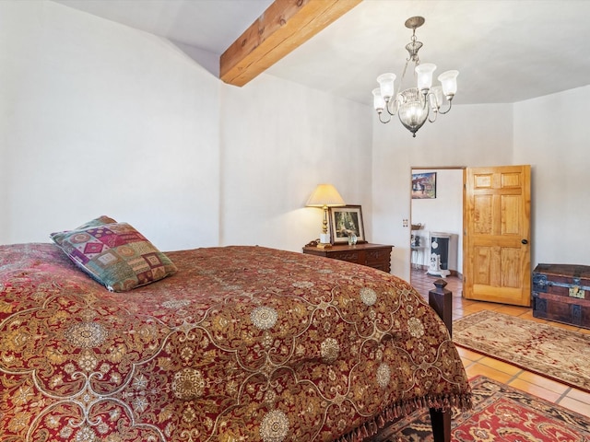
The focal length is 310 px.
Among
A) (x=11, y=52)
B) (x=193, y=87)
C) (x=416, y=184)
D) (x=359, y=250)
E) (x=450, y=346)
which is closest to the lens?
(x=450, y=346)

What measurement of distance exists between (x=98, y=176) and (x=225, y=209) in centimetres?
121

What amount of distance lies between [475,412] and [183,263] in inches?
78.3

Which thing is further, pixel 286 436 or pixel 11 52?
pixel 11 52

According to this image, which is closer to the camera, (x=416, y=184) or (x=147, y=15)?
(x=147, y=15)

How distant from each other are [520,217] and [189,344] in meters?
4.91

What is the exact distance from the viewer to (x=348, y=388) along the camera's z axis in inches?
44.6

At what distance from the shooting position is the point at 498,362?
8.70 feet

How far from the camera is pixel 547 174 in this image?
433cm

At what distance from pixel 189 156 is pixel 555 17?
3392 mm

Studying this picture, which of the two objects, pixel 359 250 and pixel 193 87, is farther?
pixel 359 250

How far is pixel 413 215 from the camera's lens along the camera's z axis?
7.33 metres

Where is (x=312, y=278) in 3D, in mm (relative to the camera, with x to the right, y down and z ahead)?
(77, 247, 1335)

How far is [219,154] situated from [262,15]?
4.45ft

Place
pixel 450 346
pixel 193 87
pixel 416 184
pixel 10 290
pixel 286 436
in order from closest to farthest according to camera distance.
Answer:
pixel 10 290, pixel 286 436, pixel 450 346, pixel 193 87, pixel 416 184

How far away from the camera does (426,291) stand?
16.6 ft

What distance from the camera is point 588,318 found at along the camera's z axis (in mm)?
3459

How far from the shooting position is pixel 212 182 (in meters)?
3.24

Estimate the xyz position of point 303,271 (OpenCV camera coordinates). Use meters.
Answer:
(0.04, 0.24, 1.49)

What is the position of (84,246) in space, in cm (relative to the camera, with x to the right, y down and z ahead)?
(-90, 11, 133)

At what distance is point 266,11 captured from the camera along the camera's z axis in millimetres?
2443

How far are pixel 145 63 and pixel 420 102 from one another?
2494 mm

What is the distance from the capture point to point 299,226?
157 inches
